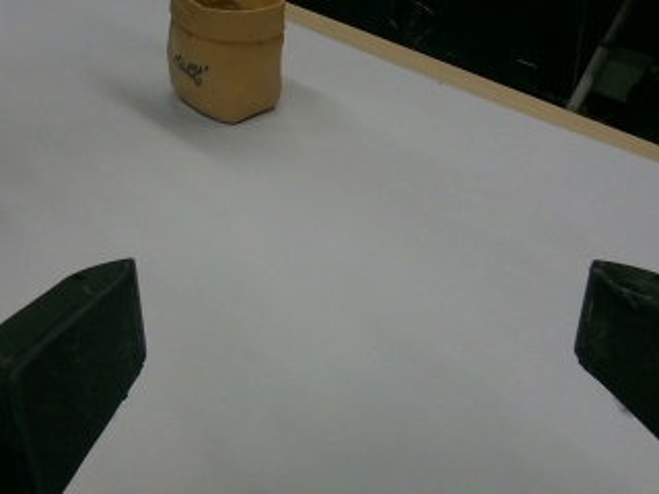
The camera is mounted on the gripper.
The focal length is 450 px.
the spot at (x=44, y=85) distance from viewpoint: 32.8 cm
the spot at (x=641, y=186) distance from lens: 31.6 cm
the spot at (x=200, y=295) range from camera: 20.6 cm
the spot at (x=400, y=295) camera range: 21.9 cm
closer: the spot at (x=219, y=241) or the spot at (x=48, y=406): The spot at (x=48, y=406)
